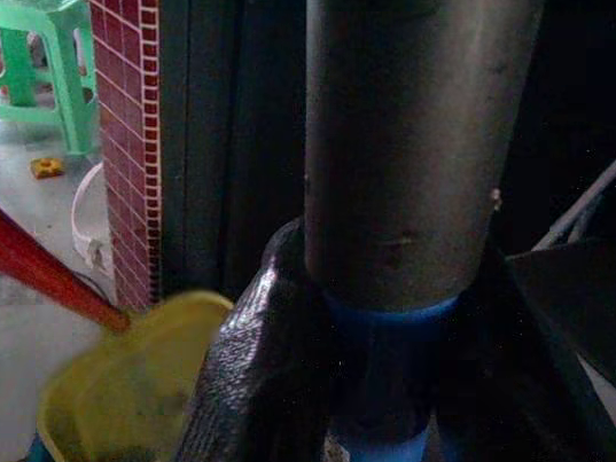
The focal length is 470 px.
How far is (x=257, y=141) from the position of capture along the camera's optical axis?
71.1 centimetres

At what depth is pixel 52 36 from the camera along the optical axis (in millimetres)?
1275

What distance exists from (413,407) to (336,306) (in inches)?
1.01

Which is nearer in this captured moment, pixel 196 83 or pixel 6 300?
pixel 196 83

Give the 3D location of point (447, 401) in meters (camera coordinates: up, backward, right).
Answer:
(-0.025, -0.068, 0.021)

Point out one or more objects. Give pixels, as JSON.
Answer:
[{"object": "dustpan", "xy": [123, 398]}]

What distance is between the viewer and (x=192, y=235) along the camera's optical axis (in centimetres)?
81.2

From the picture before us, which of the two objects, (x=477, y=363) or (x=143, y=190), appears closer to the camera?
(x=477, y=363)

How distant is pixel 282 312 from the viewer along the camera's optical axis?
0.06 m

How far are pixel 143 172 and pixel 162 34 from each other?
211mm

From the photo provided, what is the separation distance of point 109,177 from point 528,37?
0.84 metres

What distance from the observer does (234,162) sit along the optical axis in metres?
0.73

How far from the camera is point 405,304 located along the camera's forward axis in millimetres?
60

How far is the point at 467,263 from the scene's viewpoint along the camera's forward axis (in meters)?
0.06

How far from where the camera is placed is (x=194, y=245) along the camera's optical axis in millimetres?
831

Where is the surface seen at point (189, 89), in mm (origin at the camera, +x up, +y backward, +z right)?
(193, -632, -161)

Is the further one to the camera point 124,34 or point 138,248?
point 138,248

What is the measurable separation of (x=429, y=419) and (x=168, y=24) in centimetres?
59.4
